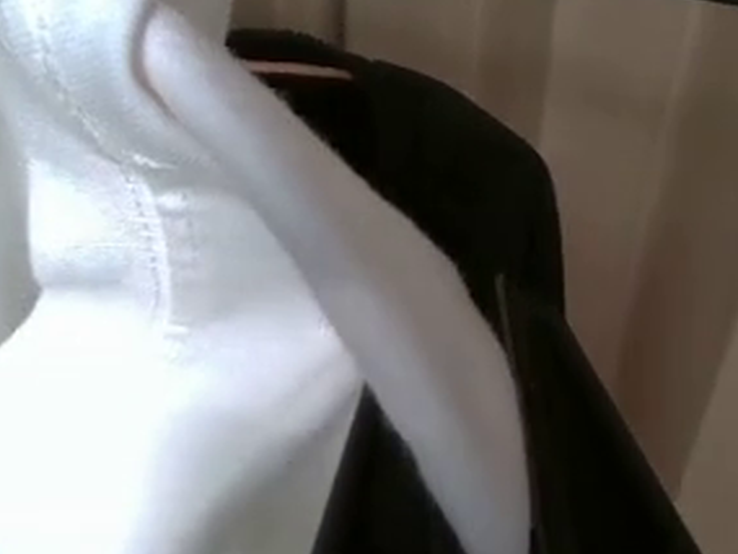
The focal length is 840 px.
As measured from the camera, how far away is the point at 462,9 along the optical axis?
67.9 cm

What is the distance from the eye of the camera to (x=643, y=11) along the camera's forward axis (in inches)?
24.37

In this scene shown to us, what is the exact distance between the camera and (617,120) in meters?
0.677

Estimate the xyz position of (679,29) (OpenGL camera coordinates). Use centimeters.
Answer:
(22.8, 18.0, -61.5)

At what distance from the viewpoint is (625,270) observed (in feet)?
2.470

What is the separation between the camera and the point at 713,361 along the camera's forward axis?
2.512 feet

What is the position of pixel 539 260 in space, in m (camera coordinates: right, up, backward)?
(0.101, 0.009, -0.488)

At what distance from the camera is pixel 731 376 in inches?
30.32

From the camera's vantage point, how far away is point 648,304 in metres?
0.764

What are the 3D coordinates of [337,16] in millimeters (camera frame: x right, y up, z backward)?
(-24, 219, -733)

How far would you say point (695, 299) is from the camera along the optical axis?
2.417 ft

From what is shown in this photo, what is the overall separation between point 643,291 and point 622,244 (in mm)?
52

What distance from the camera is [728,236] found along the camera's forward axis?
2.254 feet
